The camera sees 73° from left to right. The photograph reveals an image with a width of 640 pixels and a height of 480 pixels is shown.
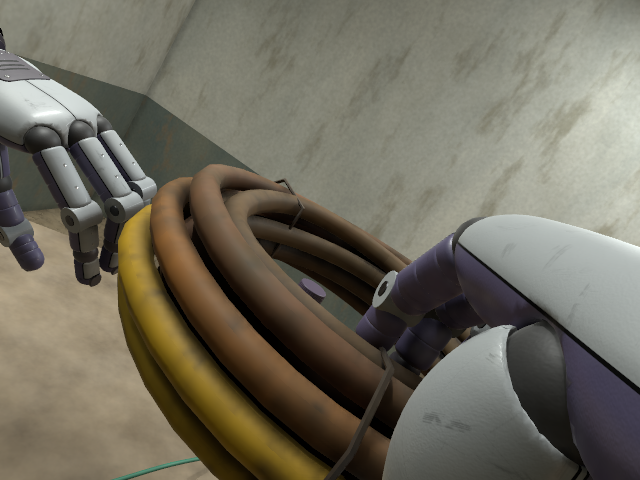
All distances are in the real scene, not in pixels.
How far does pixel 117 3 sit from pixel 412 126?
145.7 centimetres

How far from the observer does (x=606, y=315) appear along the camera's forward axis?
0.07 m

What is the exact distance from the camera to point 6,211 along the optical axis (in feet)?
1.02

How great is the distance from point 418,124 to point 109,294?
187.7cm

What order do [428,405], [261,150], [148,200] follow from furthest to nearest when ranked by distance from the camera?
[261,150] → [148,200] → [428,405]

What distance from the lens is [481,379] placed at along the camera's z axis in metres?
0.08

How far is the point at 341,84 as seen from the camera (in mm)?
2230

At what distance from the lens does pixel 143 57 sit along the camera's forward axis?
2.21 metres

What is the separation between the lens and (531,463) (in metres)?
0.07

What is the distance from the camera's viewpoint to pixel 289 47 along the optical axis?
7.367ft

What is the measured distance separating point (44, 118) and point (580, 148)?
2348 millimetres

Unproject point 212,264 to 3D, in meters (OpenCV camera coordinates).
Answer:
(-0.048, 0.011, 0.192)

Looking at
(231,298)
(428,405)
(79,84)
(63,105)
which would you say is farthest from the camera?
(79,84)

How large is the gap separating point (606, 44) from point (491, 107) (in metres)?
0.56

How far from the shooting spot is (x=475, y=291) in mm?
106

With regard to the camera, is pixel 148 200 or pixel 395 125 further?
pixel 395 125

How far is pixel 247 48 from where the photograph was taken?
228.2 cm

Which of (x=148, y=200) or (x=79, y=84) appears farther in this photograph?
(x=79, y=84)

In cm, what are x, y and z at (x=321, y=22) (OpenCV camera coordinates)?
(0.8, -111.2, 220.0)

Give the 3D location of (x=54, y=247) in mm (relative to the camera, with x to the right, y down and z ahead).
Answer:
(-410, 12, 664)

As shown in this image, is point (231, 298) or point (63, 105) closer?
point (231, 298)

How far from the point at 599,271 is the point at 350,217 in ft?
7.41

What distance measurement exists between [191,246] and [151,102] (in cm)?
252.2
